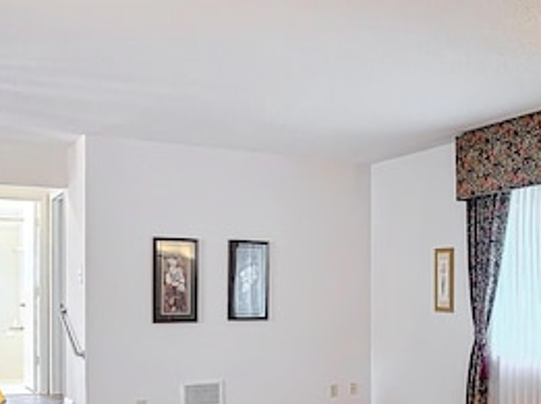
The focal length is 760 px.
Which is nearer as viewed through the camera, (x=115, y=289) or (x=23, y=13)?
(x=23, y=13)

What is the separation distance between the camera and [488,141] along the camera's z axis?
5.89m

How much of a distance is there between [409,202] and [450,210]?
0.68 m

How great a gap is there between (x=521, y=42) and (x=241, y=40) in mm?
1445

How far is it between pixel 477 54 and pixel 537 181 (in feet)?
5.24

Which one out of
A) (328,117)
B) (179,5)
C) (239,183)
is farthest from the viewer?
(239,183)

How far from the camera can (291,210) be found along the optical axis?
7.53m

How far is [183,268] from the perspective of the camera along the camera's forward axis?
7024 millimetres

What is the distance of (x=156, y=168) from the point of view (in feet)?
23.1

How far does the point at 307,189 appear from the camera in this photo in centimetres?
762

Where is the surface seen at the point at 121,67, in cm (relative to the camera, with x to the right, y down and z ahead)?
(-84, -76, 472)

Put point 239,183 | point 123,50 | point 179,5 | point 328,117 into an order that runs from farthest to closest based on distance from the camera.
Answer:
point 239,183, point 328,117, point 123,50, point 179,5

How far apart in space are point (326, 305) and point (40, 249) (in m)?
2.99

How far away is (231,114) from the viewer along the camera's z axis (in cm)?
587

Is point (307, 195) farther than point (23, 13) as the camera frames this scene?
Yes

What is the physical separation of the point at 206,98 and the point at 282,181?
7.42 ft

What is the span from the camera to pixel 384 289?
24.8 feet

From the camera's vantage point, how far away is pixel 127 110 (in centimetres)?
587

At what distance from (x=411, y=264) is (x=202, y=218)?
200 cm

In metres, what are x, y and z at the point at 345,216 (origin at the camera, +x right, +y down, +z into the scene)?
(0.77, 0.15, 7.75)

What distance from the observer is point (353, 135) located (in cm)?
645

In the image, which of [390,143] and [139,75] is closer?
[139,75]

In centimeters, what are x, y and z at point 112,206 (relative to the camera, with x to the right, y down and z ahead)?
(-132, 6, 684)
